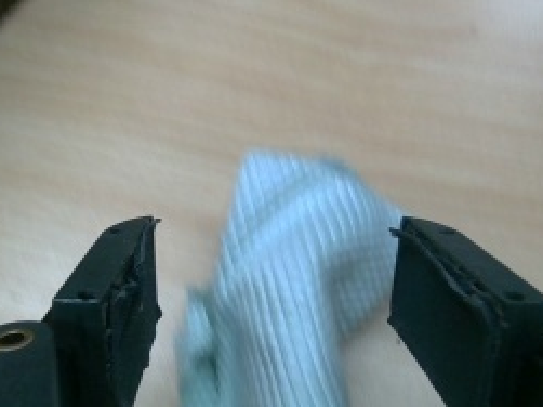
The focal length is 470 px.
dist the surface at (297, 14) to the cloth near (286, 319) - 18.3 cm
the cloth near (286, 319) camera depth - 10.2 cm
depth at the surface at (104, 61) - 21.2 cm
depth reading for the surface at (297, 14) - 24.0 cm
